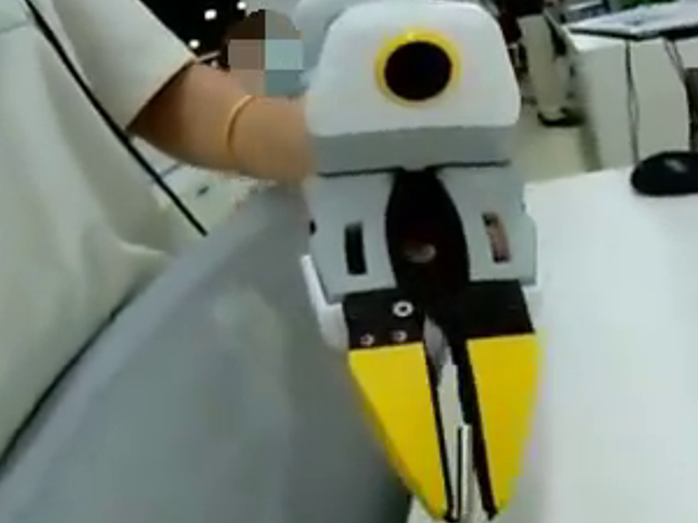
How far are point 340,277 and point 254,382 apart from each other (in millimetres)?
136

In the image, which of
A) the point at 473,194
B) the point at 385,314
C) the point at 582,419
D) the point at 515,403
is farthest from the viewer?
the point at 582,419

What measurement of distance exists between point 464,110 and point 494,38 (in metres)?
0.03

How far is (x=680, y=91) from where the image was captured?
1560 millimetres

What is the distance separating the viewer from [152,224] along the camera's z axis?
0.29 m

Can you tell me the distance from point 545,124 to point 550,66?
48.3 centimetres

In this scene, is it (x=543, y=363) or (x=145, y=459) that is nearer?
(x=145, y=459)

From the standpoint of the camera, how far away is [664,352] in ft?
0.81

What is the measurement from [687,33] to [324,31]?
0.52 meters

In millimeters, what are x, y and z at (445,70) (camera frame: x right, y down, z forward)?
(29, -65, 154)

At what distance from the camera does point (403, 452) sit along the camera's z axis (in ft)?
0.37

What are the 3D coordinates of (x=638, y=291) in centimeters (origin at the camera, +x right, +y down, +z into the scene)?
(20.1, 1.4, 30.5)

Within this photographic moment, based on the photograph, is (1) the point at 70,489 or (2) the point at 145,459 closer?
(1) the point at 70,489

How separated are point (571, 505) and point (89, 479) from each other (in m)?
0.22

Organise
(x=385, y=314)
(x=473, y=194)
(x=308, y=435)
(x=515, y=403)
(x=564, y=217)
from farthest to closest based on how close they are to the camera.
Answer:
1. (x=564, y=217)
2. (x=308, y=435)
3. (x=473, y=194)
4. (x=385, y=314)
5. (x=515, y=403)

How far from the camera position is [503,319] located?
0.13 meters

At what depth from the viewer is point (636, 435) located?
0.21 meters

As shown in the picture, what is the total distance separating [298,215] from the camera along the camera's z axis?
0.32m

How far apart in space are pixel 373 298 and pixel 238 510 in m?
0.15

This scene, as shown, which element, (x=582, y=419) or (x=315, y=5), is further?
(x=582, y=419)

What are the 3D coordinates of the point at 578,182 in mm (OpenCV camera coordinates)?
(249, -98, 509)

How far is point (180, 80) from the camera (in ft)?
1.20

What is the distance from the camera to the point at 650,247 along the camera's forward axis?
0.34m
